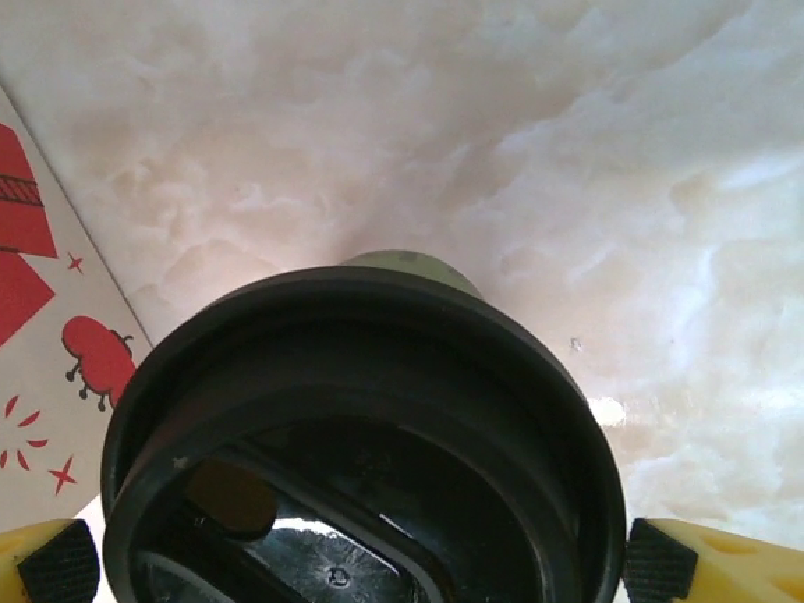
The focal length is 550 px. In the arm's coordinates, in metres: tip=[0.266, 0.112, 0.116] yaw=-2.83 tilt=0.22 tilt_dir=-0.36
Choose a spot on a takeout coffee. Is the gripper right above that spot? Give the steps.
Takeout coffee: at (358, 475)
Going straight down, the gripper lands at: (362, 547)
Error right in the image ≈ 0.000 m
Error up in the image ≈ 0.016 m
Image right, in the arm's axes = (cos(yaw), sin(yaw)) = (cos(-2.83), sin(-2.83)) = (-0.952, -0.307)
Image up, in the arm's axes = (-sin(yaw), cos(yaw)) = (0.307, -0.952)
Move = error right × image right + error up × image up = 0.000 × (-0.952, -0.307) + 0.016 × (0.307, -0.952) = (0.005, -0.015) m
Goal = tip + move = (0.266, 0.112) + (0.005, -0.015) = (0.271, 0.097) m
Distance to move = √(0.005² + (-0.015)²) = 0.016 m
Lined up (within 0.02 m)? 0.016 < 0.02, so yes
